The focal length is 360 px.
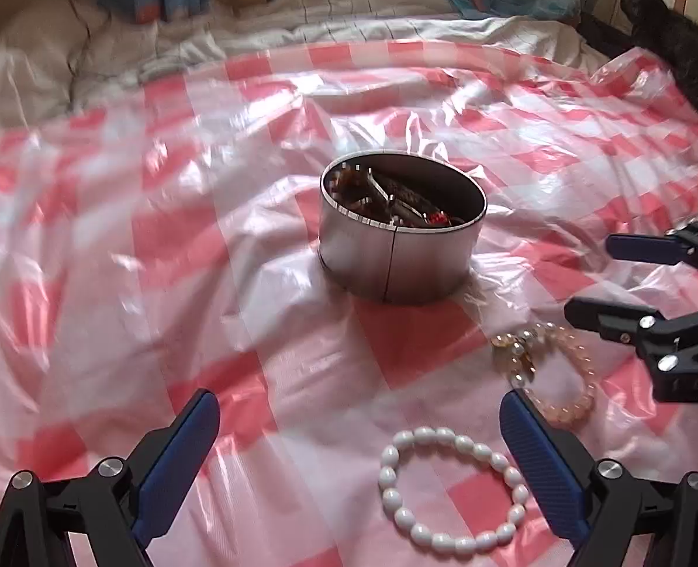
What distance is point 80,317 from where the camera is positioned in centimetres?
15.7

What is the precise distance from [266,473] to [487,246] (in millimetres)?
196

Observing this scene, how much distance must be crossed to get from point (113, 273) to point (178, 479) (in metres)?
0.146

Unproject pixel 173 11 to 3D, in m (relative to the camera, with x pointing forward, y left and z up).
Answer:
(0.521, 0.367, 0.567)

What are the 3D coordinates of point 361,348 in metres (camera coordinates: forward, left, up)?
(0.176, -0.006, -0.032)

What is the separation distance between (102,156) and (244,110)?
151 millimetres

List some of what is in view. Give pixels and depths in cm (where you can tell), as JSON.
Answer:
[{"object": "white bead bracelet", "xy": [450, 490]}, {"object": "dark cloth", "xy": [694, 58]}, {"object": "round metal tin", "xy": [399, 239], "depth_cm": 17.2}, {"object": "red-and-white checked plastic sheet", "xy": [125, 275], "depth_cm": 17.6}]

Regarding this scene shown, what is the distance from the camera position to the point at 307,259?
0.707 ft

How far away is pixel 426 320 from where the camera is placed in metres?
0.189

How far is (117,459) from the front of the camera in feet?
0.223

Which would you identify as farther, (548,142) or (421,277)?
(548,142)

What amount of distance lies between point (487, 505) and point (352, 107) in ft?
1.152

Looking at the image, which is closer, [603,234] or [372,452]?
[372,452]

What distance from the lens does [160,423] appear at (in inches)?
5.99

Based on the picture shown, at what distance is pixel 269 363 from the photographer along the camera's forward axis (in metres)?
0.172

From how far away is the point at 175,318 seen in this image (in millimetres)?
173

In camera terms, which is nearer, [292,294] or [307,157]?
[292,294]

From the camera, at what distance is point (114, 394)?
0.481 ft
